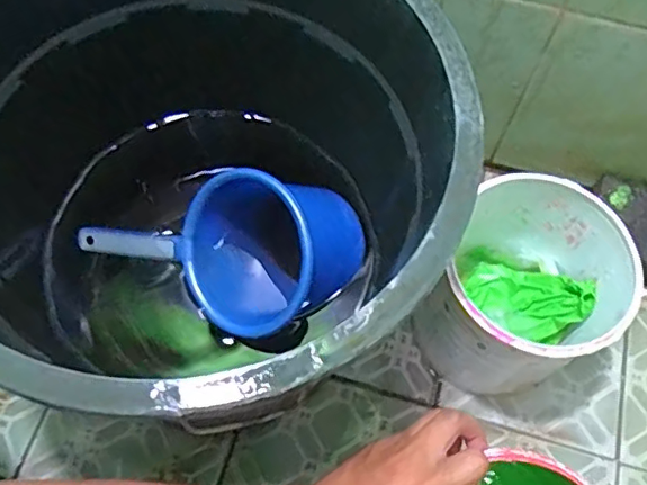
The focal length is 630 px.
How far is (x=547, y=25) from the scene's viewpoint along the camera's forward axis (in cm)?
64.0

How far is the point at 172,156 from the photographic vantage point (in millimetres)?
678

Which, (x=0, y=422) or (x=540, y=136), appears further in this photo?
(x=540, y=136)

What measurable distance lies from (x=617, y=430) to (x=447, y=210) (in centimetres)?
47.5

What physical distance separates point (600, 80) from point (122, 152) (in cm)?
50.4

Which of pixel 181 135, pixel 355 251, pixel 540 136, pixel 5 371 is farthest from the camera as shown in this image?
pixel 540 136

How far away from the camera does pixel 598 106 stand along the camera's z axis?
0.70 m

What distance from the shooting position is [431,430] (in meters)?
0.44

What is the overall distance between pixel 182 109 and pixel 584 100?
1.424ft

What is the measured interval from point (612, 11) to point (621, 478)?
481 mm

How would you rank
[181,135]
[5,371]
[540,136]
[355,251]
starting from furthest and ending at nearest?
[540,136]
[181,135]
[355,251]
[5,371]

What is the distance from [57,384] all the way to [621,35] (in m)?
0.59

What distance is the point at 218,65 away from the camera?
628mm

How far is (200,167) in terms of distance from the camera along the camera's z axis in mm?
701

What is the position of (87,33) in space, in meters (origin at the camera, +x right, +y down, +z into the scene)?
(-0.204, -0.180, 0.546)

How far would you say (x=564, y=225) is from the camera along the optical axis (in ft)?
2.21

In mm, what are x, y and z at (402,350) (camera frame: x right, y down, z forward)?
(91, 125, 733)

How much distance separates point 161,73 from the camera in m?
0.62

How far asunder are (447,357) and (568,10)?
0.37m

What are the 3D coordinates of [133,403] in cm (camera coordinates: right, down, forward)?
(-9.8, 8.3, 32.5)

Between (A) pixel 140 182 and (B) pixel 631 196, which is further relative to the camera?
(B) pixel 631 196

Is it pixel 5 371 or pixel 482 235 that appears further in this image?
pixel 482 235

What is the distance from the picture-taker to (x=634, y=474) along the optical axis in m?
0.69
